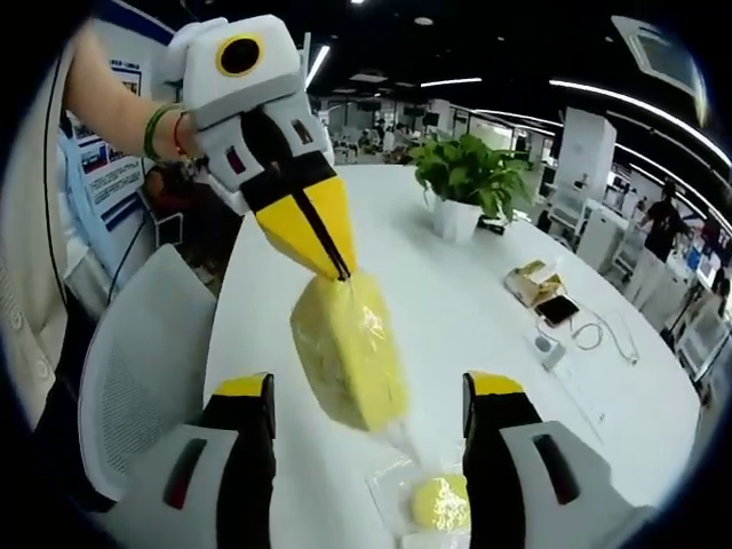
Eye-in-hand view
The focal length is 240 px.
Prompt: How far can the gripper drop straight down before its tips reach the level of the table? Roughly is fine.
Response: 20 cm.

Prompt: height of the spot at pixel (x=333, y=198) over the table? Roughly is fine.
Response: 28 cm.

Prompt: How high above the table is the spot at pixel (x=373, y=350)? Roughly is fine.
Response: 23 cm.

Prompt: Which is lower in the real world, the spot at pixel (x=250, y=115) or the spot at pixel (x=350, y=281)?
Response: The spot at pixel (x=350, y=281).

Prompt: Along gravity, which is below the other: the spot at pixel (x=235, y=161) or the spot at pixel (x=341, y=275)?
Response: The spot at pixel (x=341, y=275).

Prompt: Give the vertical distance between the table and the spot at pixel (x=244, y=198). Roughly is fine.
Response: 29 cm.

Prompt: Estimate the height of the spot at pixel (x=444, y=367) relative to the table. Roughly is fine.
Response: 0 cm.

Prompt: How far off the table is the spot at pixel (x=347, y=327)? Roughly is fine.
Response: 24 cm.

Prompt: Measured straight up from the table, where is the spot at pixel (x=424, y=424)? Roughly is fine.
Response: 0 cm.

